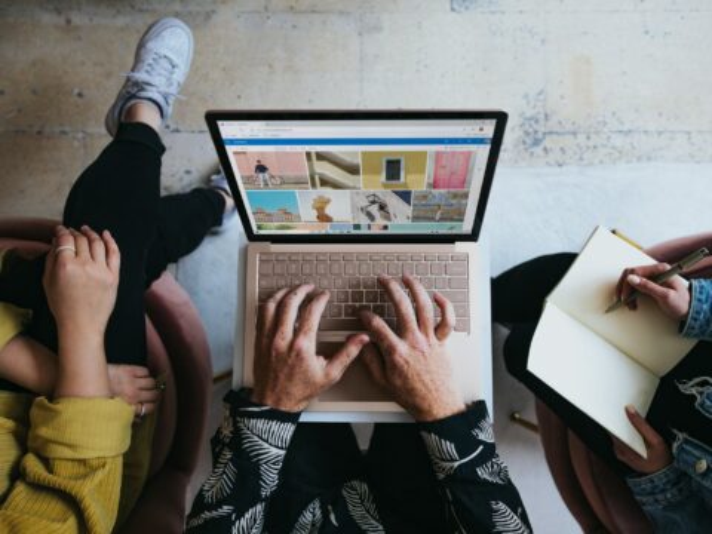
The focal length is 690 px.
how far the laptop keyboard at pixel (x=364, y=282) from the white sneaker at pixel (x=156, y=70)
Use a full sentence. distance from the laptop keyboard at pixel (x=364, y=282) to the white sneaker at pixel (x=156, y=70) is roughly 0.574 m
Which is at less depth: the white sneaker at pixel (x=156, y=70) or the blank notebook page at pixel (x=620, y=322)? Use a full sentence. Looking at the white sneaker at pixel (x=156, y=70) and the blank notebook page at pixel (x=620, y=322), the camera sits closer to the blank notebook page.
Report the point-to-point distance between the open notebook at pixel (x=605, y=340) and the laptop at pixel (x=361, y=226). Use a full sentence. Taking depth into account, the open notebook at pixel (x=605, y=340) and the laptop at pixel (x=361, y=226) are 0.342 m apart.
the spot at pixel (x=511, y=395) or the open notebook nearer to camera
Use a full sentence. Looking at the spot at pixel (x=511, y=395) and the open notebook, what sits nearer the lens is the open notebook.
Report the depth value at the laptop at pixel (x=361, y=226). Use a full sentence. Looking through the camera, the laptop at pixel (x=361, y=226) is about 0.826 m away.
